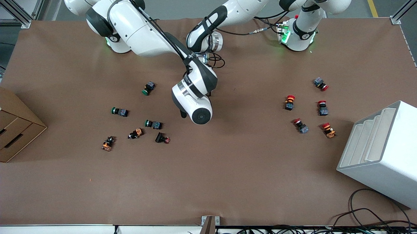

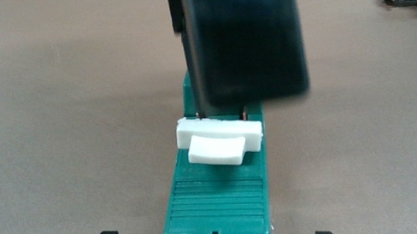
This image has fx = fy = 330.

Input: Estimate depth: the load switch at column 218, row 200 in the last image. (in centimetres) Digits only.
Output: 13.9
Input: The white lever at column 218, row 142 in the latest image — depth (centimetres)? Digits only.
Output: 14.4
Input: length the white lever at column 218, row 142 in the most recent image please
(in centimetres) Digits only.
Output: 3.7
